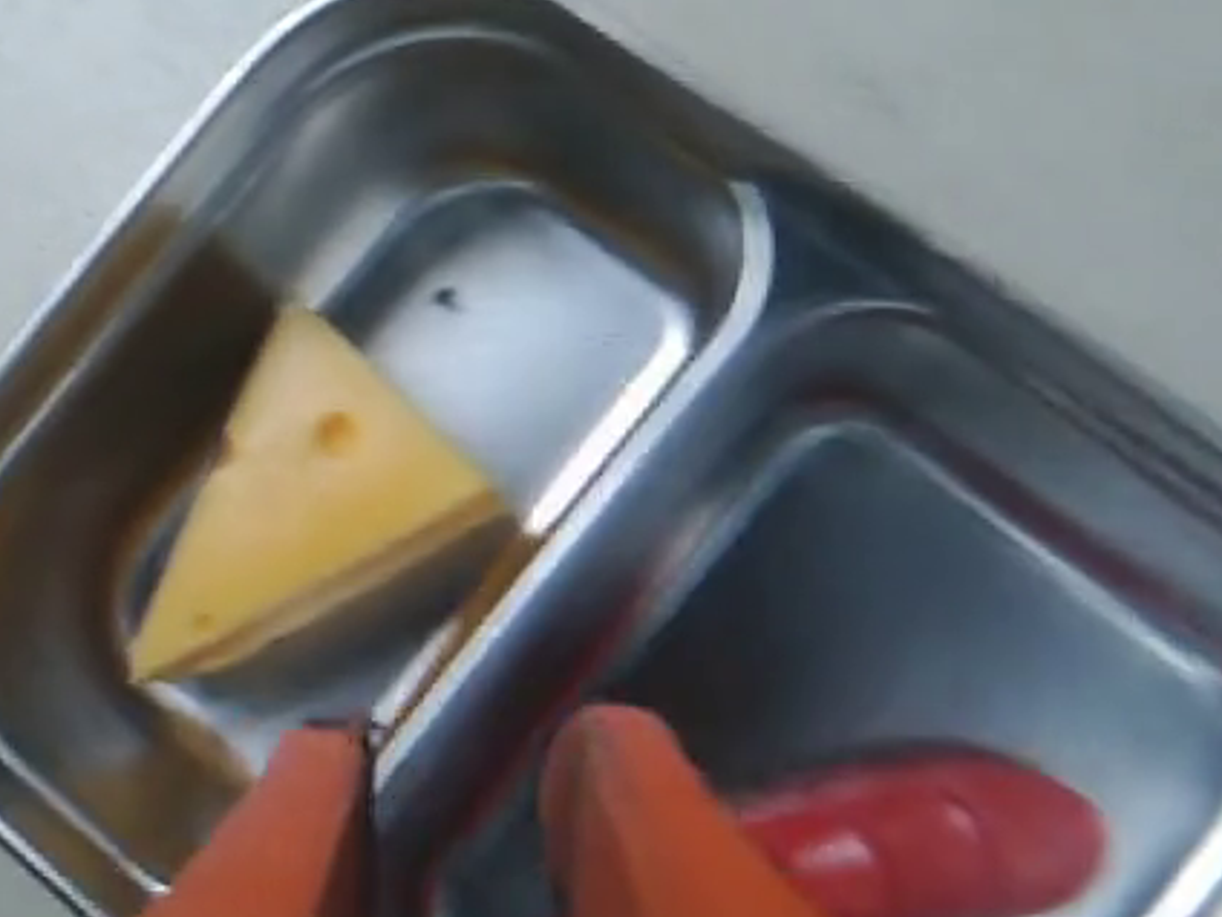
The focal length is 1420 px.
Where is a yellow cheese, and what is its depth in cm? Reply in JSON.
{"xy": [335, 491], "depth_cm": 24.4}
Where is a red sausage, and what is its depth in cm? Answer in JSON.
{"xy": [943, 843], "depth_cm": 22.8}
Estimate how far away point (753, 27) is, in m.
0.28
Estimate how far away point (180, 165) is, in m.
0.23
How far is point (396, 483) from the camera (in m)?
0.24
